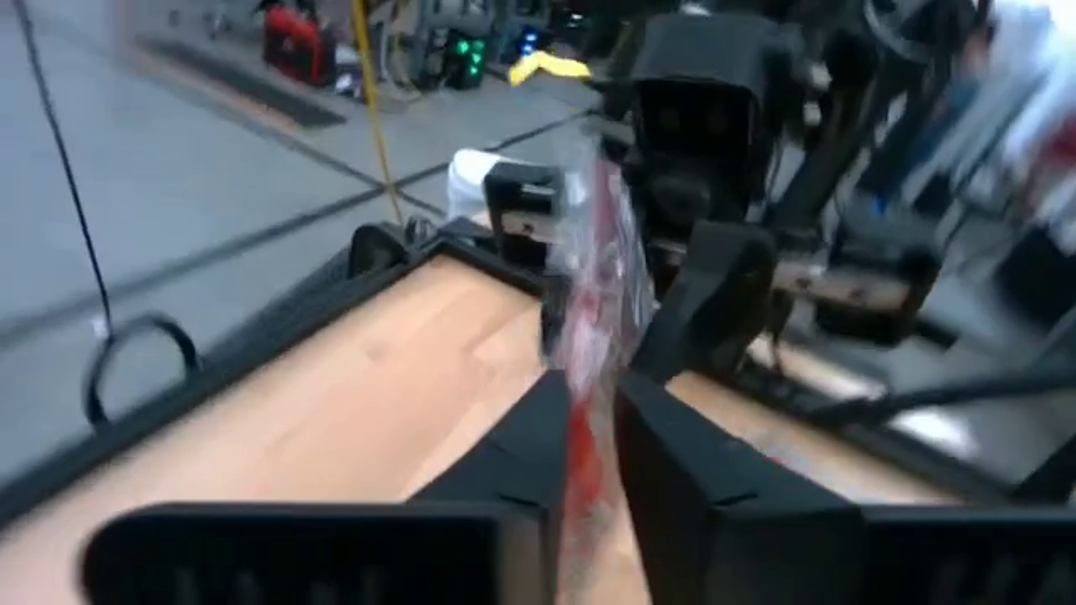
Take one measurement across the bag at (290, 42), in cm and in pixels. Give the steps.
Physical span ≈ 46.6 cm
Edge pixels: (264, 32), (335, 61)
Span in pixels = √((335 − 264)² + (61 − 32)²) = 77 px
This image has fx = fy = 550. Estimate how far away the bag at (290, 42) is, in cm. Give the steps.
Depth = focal length × physical span ÷ span in pixels = 550 × 46.6 ÷ 77 = 332.9 cm
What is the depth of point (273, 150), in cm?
265.3
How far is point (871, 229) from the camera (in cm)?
20.0
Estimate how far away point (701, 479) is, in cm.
6.4
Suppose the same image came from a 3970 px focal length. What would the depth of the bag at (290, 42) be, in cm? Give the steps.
Depth = focal length × physical span ÷ span in pixels = 3970 × 46.6 ÷ 77 = 2402.6 cm
